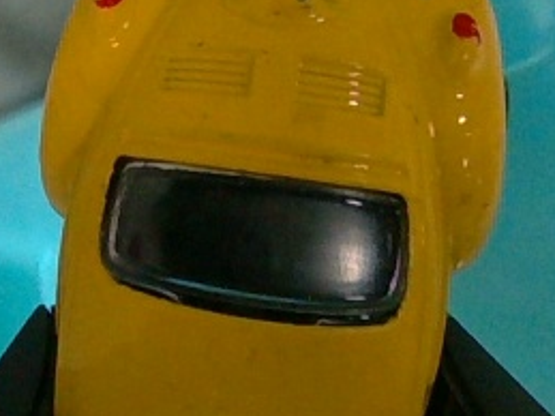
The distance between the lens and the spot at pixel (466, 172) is 3.3in.
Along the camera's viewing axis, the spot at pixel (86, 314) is 3.0in out.
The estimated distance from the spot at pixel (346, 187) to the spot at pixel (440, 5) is 0.9in.
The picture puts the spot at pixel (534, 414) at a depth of 3.2in.
